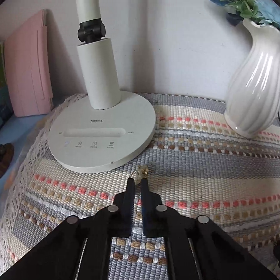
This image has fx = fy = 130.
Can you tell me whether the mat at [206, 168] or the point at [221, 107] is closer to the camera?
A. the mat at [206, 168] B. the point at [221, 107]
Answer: A
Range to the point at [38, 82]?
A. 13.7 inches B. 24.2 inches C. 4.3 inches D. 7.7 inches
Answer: D
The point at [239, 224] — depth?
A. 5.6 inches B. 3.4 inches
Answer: B
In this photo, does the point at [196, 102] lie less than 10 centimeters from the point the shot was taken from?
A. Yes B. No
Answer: B
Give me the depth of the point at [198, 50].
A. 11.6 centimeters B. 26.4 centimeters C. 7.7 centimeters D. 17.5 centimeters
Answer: D
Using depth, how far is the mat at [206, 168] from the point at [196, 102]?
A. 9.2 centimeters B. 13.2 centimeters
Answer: B
